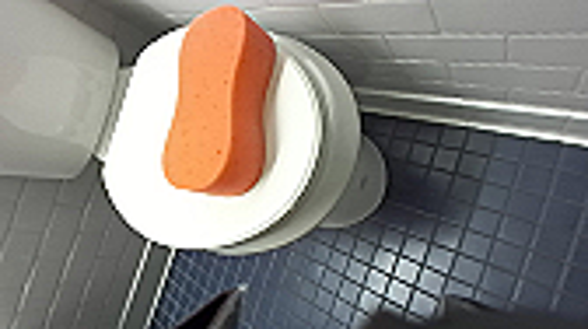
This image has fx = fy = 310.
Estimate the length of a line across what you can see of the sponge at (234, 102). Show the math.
Physical size ≈ 10.6 cm
Endpoints: (181, 97), (264, 105)
Size in pixels = √((264 - 181)² + (105 - 97)²) = 83 px
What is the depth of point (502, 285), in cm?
58.3
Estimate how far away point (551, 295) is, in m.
0.542
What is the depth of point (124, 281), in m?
1.037
